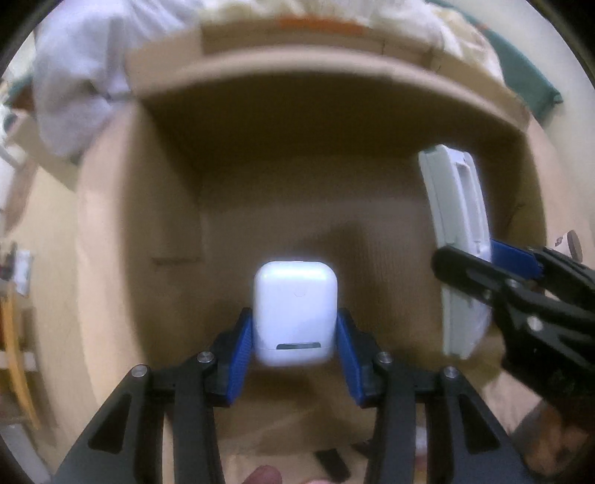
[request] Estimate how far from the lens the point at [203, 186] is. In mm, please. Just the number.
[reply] 174
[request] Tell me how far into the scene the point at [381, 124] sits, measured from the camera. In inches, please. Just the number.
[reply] 5.0
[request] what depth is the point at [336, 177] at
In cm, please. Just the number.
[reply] 18.4
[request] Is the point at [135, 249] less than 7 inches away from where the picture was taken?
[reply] yes
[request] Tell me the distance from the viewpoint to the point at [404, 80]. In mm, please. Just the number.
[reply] 81
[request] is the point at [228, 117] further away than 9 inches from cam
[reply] no
